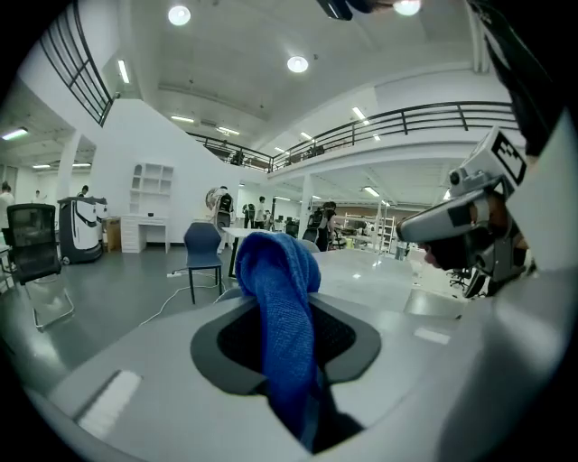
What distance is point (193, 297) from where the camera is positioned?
111.9cm

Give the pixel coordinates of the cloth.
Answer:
[282,299]

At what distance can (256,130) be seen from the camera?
6.090 meters

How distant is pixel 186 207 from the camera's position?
8.548 feet

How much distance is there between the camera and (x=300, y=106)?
382.8cm

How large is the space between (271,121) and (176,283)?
684.9 centimetres

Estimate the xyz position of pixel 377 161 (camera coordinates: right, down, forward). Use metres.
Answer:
(1.742, -1.336, 2.207)

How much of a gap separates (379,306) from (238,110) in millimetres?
7398

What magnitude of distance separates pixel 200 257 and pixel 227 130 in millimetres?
7222

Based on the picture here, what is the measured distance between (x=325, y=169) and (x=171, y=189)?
3.584 m

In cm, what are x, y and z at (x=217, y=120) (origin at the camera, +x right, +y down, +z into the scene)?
(-338.9, -533.8, 509.5)

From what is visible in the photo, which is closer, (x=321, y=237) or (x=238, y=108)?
(x=321, y=237)

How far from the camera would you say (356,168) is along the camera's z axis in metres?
2.704

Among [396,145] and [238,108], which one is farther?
[238,108]

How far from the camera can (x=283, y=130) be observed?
4850 millimetres

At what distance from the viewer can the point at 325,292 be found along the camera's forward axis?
0.436 m

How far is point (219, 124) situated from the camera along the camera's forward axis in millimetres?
5374

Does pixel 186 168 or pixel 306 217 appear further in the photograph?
pixel 306 217
